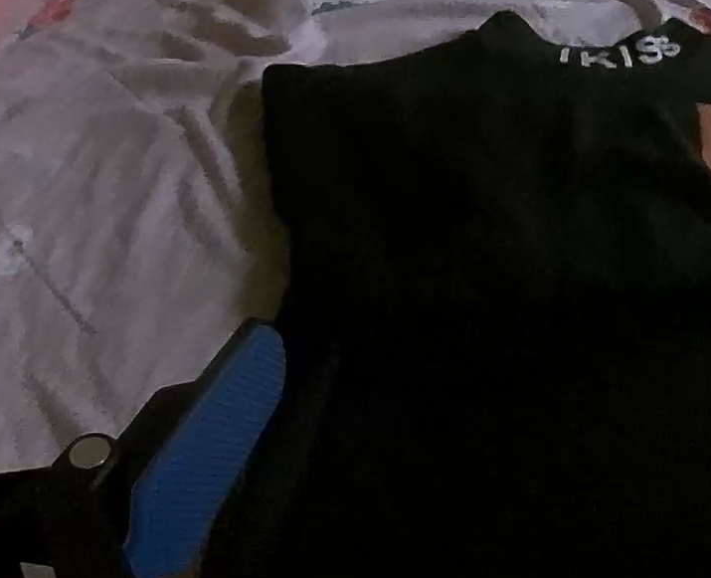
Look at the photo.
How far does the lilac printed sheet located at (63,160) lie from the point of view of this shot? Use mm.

The lilac printed sheet located at (63,160) lies at roughly 337 millimeters from the camera.

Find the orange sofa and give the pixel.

No orange sofa in view, so I can't say.

